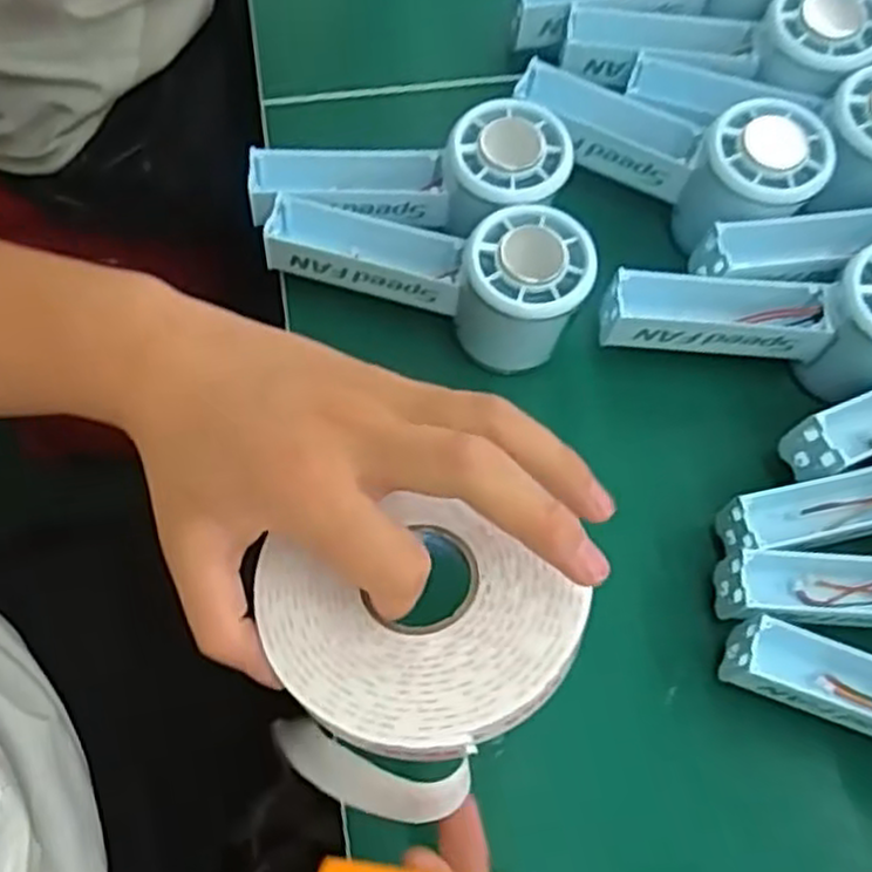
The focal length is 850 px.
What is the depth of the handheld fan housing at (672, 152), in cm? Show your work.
Endpoints: (517, 96), (833, 138)
Physical size ≈ 16.1 cm
Size in pixels = √((833 - 517)² + (138 - 96)²) = 319 px
Depth = focal length · physical size / size in pixels = 850 · 16.1 / 319 = 42.9 cm
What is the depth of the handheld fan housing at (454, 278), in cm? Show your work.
Endpoints: (266, 259), (596, 274)
Physical size ≈ 15.6 cm
Size in pixels = √((596 - 266)² + (274 - 259)²) = 330 px
Depth = focal length · physical size / size in pixels = 850 · 15.6 / 330 = 40.2 cm
